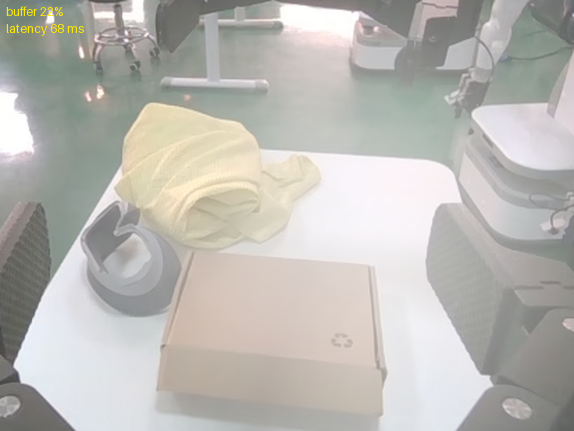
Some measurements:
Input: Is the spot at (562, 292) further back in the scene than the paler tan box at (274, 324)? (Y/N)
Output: N
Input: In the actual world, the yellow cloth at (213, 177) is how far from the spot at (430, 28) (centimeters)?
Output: ~69.0 cm
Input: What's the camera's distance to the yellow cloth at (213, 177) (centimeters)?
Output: ~92.2 cm
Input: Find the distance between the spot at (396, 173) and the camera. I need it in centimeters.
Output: ~110.1 cm
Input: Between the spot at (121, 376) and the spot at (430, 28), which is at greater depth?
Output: the spot at (121, 376)
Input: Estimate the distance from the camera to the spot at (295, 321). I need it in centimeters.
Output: ~69.5 cm
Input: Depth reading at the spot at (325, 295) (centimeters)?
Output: ~74.0 cm
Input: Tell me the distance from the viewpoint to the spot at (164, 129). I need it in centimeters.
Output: ~102.2 cm
